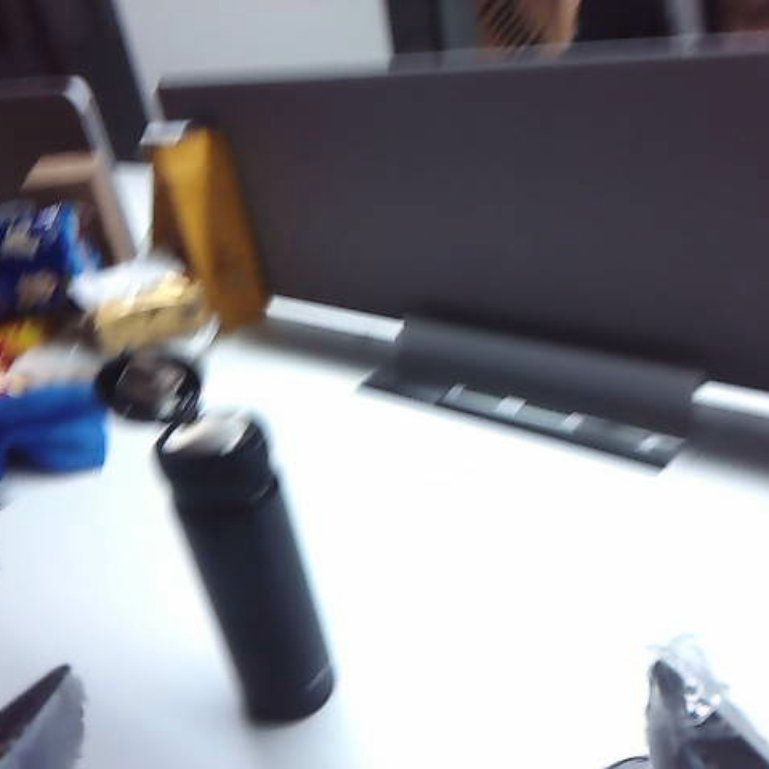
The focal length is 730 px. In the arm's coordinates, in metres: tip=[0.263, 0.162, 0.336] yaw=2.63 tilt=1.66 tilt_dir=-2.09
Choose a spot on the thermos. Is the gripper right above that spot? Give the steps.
Thermos: pixel (252, 567)
Spot straight below the gripper: below the image
Error right in the image: about -0.116 m
Error up in the image: about 0.245 m
Image right, in the arm's axes = (cos(yaw), sin(yaw)) = (cos(2.63), sin(2.63)) = (-0.872, 0.490)
Image up, in the arm's axes = (-sin(yaw), cos(yaw)) = (-0.490, -0.872)
Move = error right * image right + error up * image up = -0.116 * (-0.872, 0.490) + 0.245 * (-0.490, -0.872) = (-0.019, -0.270) m
Target = tip + move = (0.263, 0.162) + (-0.019, -0.270) = (0.244, -0.108) m
Distance to move = sqrt((-0.019)^2 + (-0.270)^2) = 0.271 m
Lined up (within 0.02 m)? 0.271 >= 0.02, so no
